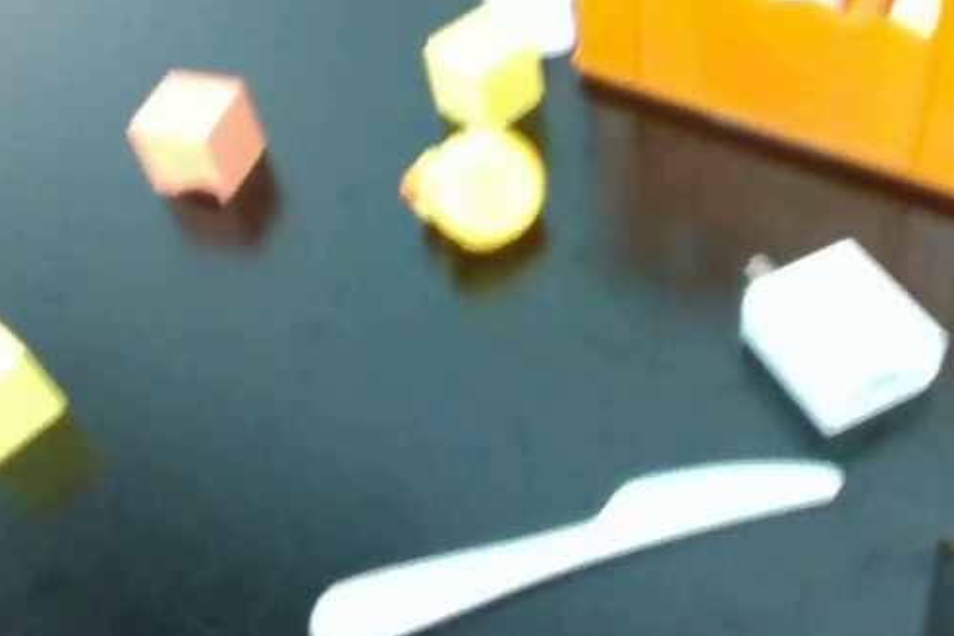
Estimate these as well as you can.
1. Teleop here, how wide is the orange block at (197, 140) so I can set the jaws?
A. 2 cm
B. 4 cm
C. 9 cm
D. 6 cm
D
2. Please tell me the depth of the orange block at (197, 140) as seen from the camera.
A. 49 cm
B. 29 cm
A
